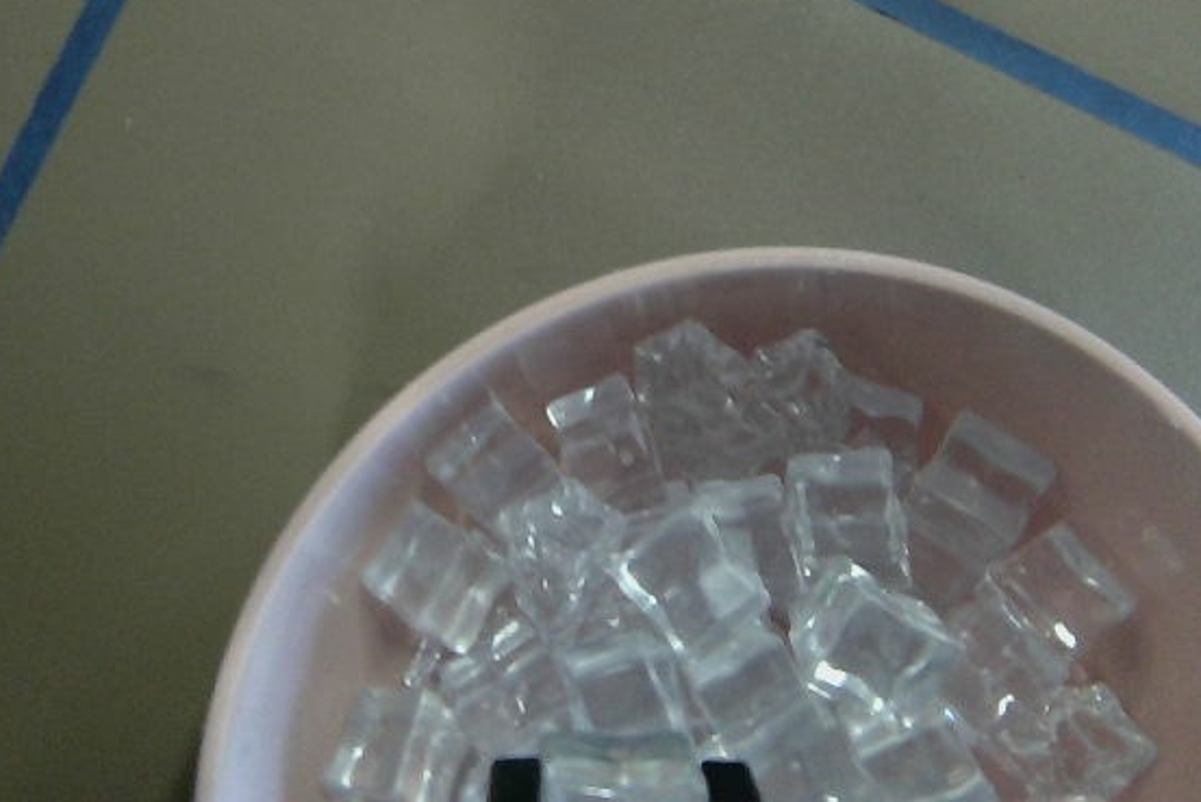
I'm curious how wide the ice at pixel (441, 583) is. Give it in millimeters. around 27 millimeters
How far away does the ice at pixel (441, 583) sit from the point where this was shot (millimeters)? around 221 millimeters
